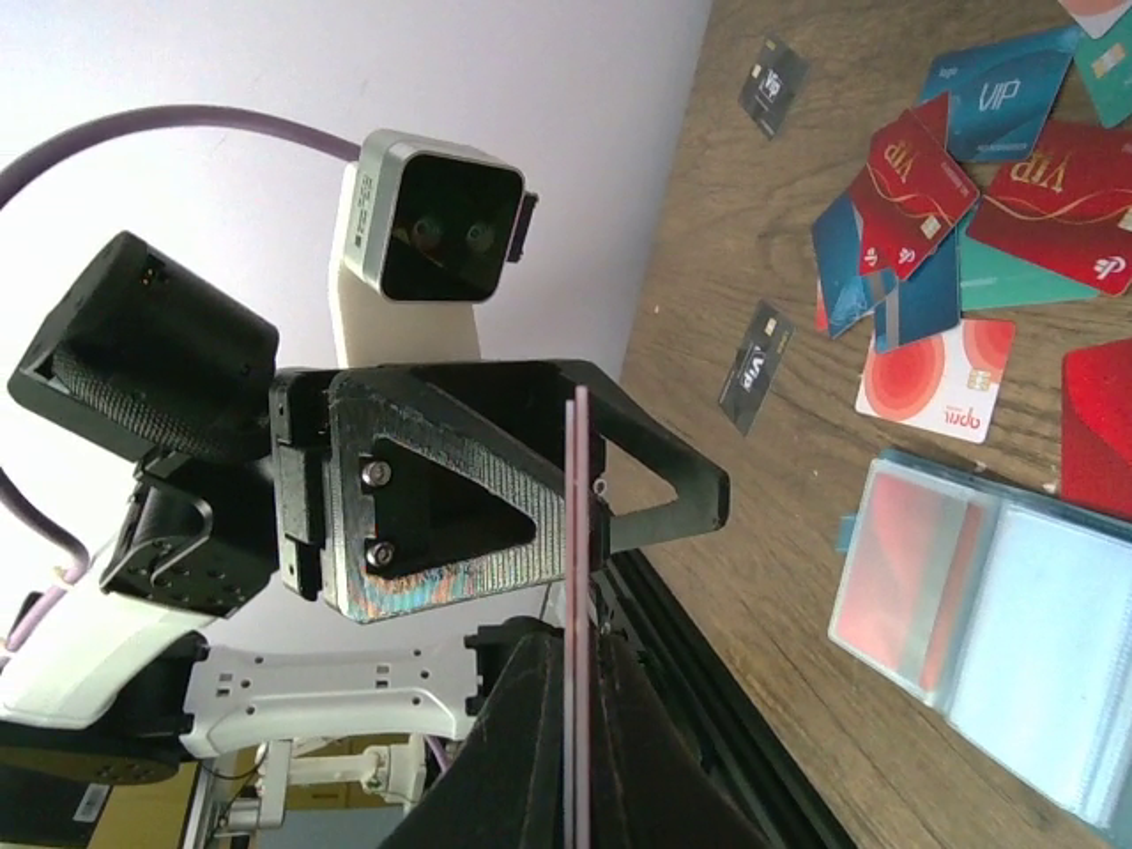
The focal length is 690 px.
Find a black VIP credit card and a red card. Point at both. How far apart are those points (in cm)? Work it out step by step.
Black VIP credit card: at (749, 381), depth ≈ 49.0 cm
Red card: at (1055, 211), depth ≈ 28.1 cm
Difference across the image ≈ 9.1 cm
Depth difference = 49.0 - 28.1 = 20.9 cm
Total distance = sqrt(difference across the image^2 + depth difference^2) = sqrt(9.1^2 + 20.9^2) = 22.8 cm
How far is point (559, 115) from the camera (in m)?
0.696
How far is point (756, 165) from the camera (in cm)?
52.1
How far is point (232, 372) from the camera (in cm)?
23.4
